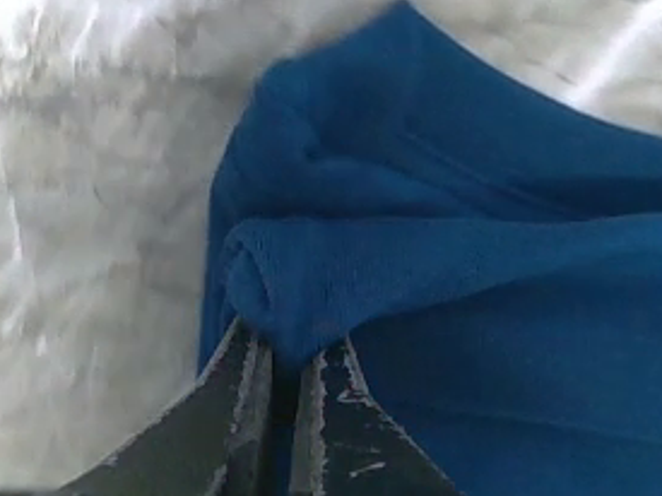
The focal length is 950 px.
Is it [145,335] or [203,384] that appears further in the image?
[145,335]

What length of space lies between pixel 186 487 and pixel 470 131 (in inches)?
4.02

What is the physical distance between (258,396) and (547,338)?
0.084m

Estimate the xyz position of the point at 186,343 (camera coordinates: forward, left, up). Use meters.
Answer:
(0.169, 0.026, -0.017)

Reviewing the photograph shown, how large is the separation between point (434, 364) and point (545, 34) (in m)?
0.063

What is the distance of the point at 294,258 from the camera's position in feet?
0.482

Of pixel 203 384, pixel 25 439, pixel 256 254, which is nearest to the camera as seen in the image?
pixel 203 384

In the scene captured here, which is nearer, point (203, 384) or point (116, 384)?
point (203, 384)

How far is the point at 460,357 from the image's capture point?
0.174 metres

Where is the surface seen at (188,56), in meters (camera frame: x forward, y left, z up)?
(0.149, 0.022, 0.030)

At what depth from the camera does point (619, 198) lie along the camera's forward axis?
179 millimetres

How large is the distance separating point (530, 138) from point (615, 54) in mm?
22

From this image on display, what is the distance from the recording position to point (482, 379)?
176 millimetres

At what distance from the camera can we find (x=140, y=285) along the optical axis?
0.162 meters

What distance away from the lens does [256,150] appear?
0.155m

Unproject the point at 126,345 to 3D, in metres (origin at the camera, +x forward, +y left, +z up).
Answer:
(0.166, 0.036, -0.017)

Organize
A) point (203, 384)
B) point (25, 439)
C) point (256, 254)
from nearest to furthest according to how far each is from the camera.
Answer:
point (203, 384)
point (256, 254)
point (25, 439)

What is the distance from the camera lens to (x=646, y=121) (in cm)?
18.0

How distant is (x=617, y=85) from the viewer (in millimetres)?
175

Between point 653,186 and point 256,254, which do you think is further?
point 653,186

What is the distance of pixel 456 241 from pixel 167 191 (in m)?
0.049

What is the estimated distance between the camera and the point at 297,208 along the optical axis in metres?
0.158
